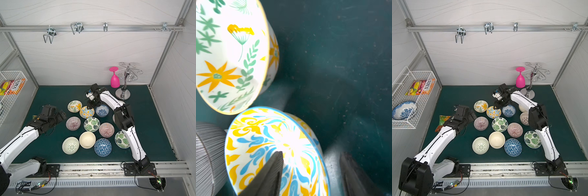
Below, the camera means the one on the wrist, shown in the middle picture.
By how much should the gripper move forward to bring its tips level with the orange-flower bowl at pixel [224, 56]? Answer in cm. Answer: 9.3 cm
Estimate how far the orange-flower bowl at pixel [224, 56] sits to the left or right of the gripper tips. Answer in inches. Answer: Left by 4.5 in
